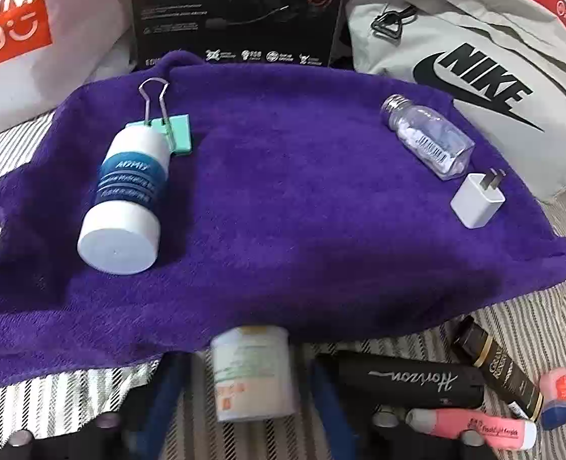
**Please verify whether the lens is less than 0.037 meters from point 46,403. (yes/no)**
no

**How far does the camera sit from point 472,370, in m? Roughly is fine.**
Roughly 0.12 meters.

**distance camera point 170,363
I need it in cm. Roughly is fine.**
Somewhere near 10 centimeters.

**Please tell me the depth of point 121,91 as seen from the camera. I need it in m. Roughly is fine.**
It's 0.20 meters away.

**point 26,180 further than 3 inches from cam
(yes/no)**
yes

